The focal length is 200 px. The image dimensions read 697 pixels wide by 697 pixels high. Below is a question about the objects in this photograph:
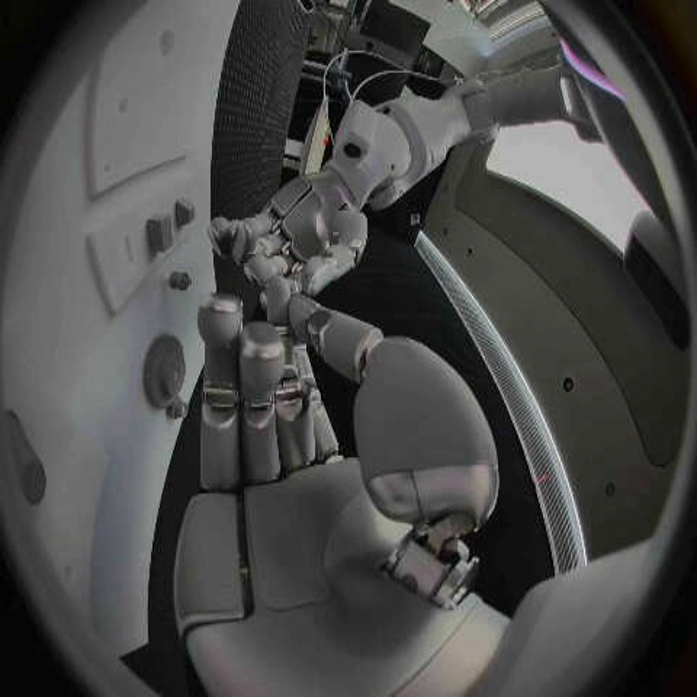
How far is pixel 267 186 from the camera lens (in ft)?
1.316

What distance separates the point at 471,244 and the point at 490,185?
0.584m

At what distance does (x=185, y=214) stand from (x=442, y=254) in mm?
2867

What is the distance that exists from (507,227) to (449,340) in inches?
42.44

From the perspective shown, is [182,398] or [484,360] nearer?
[182,398]

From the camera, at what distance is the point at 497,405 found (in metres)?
1.190

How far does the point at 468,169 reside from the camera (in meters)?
1.682

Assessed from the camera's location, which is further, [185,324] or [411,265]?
[411,265]

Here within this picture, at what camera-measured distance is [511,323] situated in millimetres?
1342

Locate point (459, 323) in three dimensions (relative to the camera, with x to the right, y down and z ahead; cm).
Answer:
(121.2, -21.4, 183.0)

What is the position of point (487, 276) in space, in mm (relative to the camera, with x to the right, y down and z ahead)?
(1451, -583, 1616)

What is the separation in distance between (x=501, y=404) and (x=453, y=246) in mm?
1670

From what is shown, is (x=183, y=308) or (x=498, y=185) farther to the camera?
(x=498, y=185)

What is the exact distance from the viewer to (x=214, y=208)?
0.200m

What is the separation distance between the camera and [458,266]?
206.7 cm

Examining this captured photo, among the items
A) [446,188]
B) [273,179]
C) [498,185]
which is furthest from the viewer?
[446,188]

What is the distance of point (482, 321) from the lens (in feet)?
5.346

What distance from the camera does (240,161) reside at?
22.6 centimetres

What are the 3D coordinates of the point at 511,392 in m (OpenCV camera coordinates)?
(1.348, 0.285, 1.211)

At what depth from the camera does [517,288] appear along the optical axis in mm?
1269

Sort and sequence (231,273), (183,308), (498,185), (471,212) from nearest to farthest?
(183,308)
(231,273)
(498,185)
(471,212)

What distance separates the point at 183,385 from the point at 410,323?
5.083ft

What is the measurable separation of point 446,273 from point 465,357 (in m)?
1.235
